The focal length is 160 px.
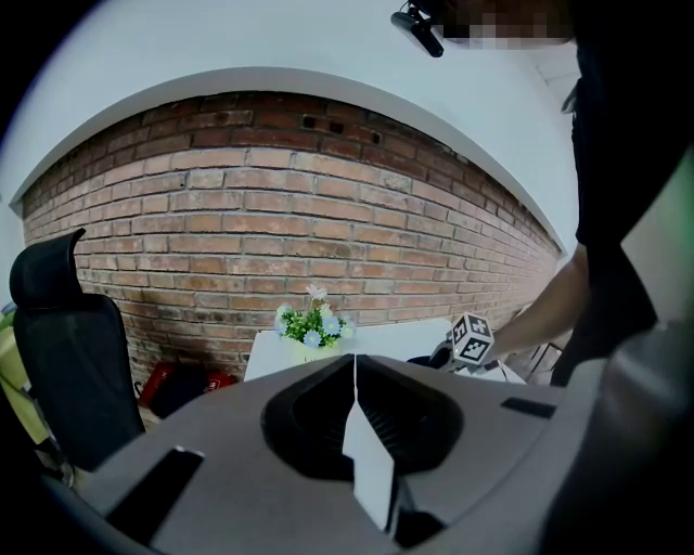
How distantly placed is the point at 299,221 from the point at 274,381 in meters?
0.43

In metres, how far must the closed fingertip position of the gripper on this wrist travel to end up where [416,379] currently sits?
0.05

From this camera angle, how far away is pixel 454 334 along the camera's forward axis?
32.3cm

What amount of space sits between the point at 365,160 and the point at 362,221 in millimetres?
183

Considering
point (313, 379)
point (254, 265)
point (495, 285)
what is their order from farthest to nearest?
point (495, 285) → point (254, 265) → point (313, 379)

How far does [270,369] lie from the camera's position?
0.36 metres

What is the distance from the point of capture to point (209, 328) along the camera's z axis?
0.45 m

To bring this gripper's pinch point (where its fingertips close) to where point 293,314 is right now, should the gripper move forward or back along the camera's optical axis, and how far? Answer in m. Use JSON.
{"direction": "forward", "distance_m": 0.245}

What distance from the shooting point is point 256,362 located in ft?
1.23

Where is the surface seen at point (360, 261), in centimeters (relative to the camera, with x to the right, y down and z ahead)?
(3.5, -4.8, 52.2)

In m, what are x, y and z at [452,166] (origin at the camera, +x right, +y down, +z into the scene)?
(0.391, -0.421, 0.492)

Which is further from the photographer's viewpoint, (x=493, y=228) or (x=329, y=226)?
(x=493, y=228)

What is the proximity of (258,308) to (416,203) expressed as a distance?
2.057 feet

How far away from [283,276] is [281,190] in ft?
0.81

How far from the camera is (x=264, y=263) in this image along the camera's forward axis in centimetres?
44.0

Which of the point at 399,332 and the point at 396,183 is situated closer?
the point at 396,183

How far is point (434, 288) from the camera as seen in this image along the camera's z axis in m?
0.66

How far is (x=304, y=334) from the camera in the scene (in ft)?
1.16

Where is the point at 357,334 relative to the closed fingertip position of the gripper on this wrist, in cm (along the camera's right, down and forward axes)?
(1.9, 15.3, 45.5)

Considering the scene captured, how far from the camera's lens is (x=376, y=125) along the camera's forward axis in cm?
38.5

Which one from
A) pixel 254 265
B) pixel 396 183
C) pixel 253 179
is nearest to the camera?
pixel 253 179

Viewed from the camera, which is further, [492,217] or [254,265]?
[492,217]

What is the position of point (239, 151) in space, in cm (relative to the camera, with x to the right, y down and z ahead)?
(-29.2, -33.3, 32.0)

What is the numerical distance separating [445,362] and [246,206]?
649mm

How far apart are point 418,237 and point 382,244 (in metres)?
0.14

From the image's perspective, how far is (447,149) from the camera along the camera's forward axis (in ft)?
1.51

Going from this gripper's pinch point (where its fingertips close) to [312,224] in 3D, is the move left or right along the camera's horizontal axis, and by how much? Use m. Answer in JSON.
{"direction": "left", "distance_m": 0.112}
